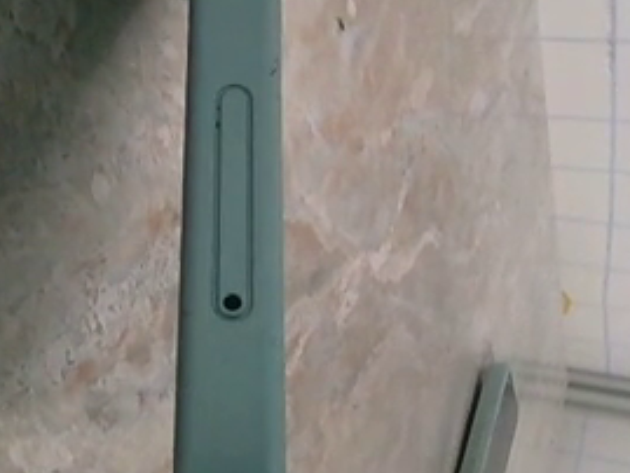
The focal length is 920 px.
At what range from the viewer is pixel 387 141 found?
0.967ft

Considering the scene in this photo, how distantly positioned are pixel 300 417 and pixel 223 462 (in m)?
0.183

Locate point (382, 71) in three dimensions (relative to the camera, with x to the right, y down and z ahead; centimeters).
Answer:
(2.0, -5.0, 28.4)

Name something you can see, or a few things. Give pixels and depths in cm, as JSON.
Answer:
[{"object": "phone", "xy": [230, 209], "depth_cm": 8.1}]

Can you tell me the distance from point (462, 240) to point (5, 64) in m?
0.311

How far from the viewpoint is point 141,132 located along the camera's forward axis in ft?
0.524

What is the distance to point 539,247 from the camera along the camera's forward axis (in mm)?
648

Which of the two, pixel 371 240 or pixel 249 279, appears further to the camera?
pixel 371 240

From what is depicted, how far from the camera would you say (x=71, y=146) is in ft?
0.463

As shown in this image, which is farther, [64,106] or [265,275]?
[64,106]

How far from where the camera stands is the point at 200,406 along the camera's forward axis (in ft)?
0.243

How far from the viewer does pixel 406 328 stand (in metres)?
0.343

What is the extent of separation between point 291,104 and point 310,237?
0.128 feet

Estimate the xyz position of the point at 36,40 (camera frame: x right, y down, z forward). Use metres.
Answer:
(-0.041, -0.029, 0.130)

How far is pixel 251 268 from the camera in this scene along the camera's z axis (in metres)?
0.080

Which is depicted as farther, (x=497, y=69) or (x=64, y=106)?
(x=497, y=69)

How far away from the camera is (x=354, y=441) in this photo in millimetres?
300

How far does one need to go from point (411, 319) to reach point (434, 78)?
0.089 m
